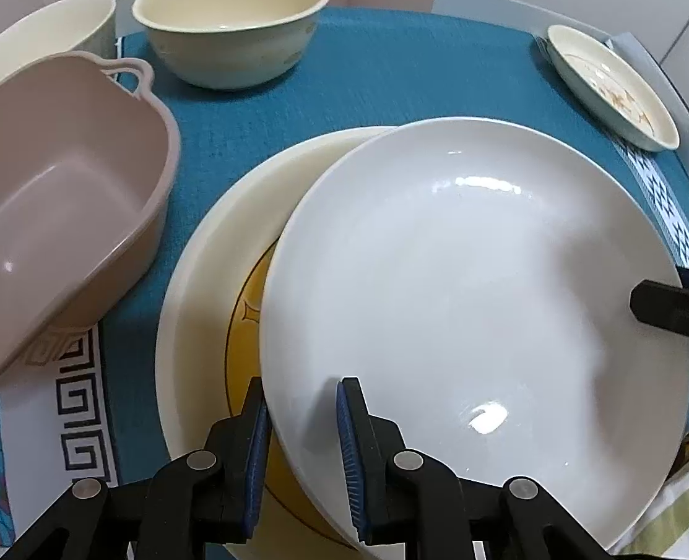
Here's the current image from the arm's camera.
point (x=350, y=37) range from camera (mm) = 267
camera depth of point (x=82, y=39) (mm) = 169
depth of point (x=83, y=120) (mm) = 147
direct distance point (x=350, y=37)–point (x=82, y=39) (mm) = 204
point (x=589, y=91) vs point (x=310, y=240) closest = point (x=310, y=240)
